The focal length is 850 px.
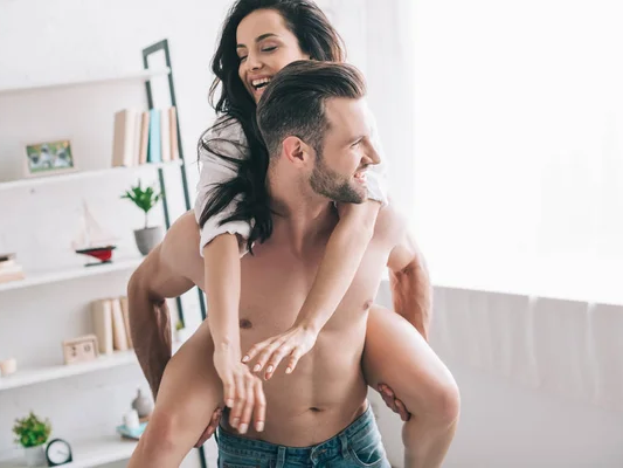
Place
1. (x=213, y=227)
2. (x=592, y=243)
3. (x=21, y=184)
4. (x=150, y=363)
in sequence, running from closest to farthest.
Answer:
1. (x=213, y=227)
2. (x=150, y=363)
3. (x=592, y=243)
4. (x=21, y=184)

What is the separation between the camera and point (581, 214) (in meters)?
2.42

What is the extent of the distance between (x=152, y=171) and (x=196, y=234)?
2004 millimetres

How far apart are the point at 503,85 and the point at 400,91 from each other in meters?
0.55

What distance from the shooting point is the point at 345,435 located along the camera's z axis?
1524 millimetres

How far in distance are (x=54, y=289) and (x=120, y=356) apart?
0.39 m

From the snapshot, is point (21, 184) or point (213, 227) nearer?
point (213, 227)

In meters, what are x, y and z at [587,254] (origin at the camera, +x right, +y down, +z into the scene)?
(0.79, 0.06, 2.41)

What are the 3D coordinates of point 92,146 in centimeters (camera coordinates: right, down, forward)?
(-84, -33, 326)

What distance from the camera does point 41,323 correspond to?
3.22 meters

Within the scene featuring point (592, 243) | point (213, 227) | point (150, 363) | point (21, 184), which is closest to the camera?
point (213, 227)

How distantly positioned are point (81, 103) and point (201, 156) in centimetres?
192

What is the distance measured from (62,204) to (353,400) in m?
2.00

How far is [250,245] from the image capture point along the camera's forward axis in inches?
53.8

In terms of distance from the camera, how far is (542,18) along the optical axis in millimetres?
2484

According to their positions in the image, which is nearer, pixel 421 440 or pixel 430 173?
pixel 421 440

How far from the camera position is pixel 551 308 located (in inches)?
97.3

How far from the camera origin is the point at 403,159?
3150 millimetres

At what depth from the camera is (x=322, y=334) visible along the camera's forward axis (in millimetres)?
1476

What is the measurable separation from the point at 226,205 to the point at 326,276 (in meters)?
0.20

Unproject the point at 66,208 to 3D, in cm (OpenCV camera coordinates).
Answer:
(-93, -10, 321)

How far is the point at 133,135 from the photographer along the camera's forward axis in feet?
10.1

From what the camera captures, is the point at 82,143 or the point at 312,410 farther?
the point at 82,143
